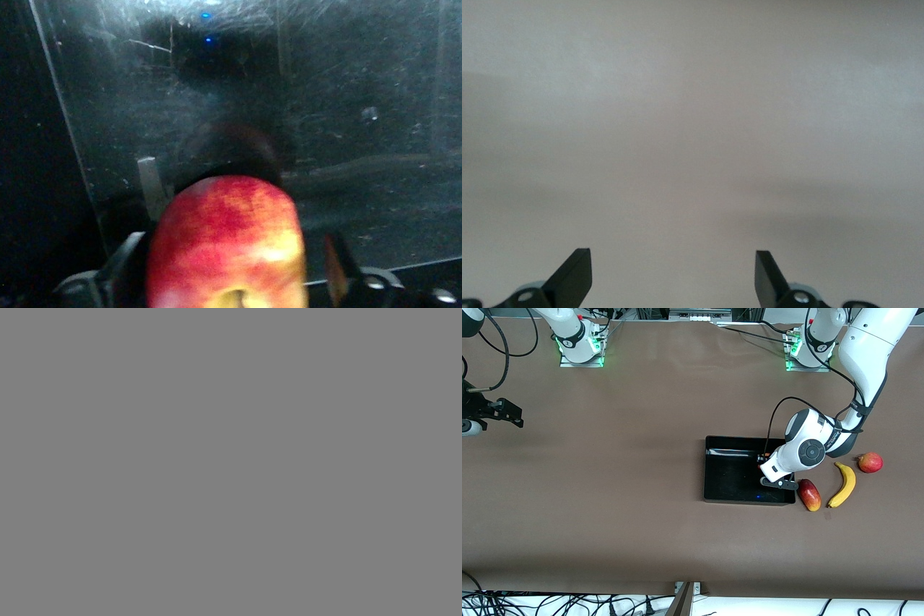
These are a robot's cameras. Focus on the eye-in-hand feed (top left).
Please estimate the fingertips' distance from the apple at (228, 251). 1.3 inches in a straight line.
